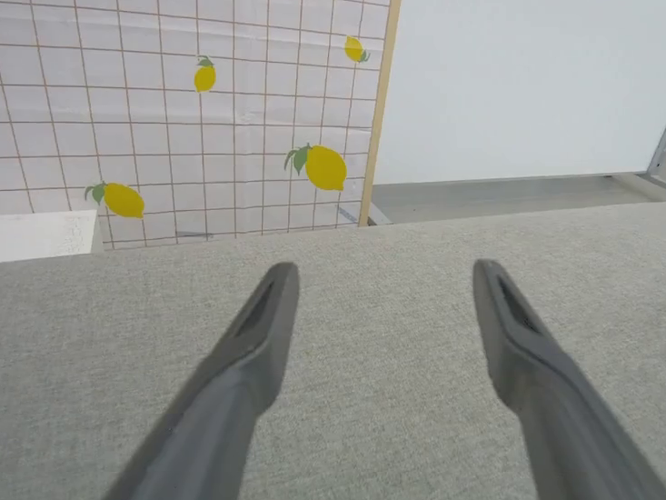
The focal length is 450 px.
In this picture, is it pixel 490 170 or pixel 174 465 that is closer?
pixel 174 465

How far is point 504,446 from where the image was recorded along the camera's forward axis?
173 mm

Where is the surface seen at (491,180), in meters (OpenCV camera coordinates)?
(0.449, -0.200, 1.238)

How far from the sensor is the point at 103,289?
0.243 m

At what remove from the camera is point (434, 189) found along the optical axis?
3.914 feet

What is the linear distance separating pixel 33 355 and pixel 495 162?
3.884 feet

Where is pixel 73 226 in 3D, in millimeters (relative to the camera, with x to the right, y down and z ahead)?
(-392, -36, 699)

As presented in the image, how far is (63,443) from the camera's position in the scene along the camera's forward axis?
16.2cm

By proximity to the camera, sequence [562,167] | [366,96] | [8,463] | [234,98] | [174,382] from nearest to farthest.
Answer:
[8,463] < [174,382] < [234,98] < [366,96] < [562,167]

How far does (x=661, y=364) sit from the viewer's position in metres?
0.222

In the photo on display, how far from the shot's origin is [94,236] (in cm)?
69.8

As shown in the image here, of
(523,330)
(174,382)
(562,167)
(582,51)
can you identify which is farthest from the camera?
(562,167)

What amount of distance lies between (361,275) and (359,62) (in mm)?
581

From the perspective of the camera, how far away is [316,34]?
70.4 centimetres

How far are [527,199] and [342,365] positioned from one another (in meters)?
1.253

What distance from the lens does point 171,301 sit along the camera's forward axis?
23.7 centimetres

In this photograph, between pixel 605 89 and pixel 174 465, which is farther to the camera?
pixel 605 89

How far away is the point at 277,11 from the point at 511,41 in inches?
24.52

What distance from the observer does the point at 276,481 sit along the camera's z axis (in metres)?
0.155

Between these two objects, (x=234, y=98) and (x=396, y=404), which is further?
(x=234, y=98)

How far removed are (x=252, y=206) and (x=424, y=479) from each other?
71.3 centimetres

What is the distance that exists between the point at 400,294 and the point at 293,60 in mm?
571

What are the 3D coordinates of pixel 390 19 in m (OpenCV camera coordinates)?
(0.094, -0.382, 0.725)
